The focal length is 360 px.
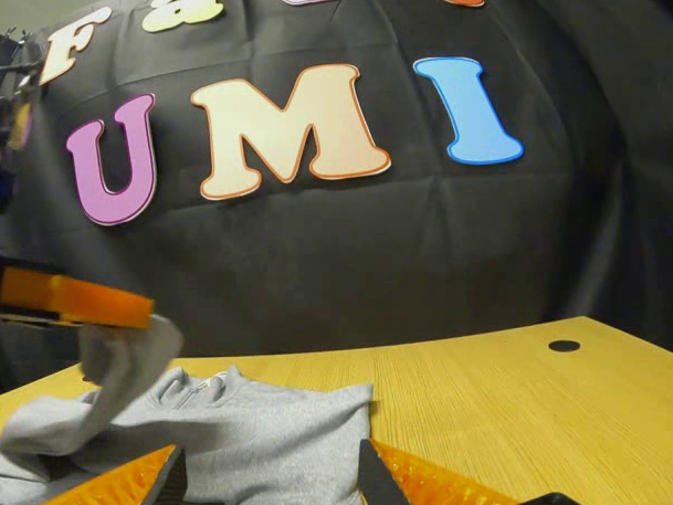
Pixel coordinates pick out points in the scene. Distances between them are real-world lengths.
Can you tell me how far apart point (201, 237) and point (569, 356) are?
71.9 centimetres

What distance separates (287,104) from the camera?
26.75 inches

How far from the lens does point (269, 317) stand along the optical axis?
69.0 cm

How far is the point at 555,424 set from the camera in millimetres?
274

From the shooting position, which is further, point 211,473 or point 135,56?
point 135,56

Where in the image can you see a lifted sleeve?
[125,365]

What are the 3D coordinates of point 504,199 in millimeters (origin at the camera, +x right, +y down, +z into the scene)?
(352, -131, 676)

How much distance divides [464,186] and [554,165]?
0.831ft

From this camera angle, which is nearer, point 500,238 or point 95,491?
point 95,491

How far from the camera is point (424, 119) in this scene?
679 millimetres

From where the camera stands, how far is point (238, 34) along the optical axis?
0.686m

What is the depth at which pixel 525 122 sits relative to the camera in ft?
2.221

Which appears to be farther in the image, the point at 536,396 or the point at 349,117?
the point at 349,117

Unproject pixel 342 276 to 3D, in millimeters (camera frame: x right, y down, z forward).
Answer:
(11, 52, 683)

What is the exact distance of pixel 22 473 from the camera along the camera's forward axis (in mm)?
175

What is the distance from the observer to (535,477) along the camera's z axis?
199mm

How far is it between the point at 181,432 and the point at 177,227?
50.7cm

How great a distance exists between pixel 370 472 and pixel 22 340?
108.4 centimetres
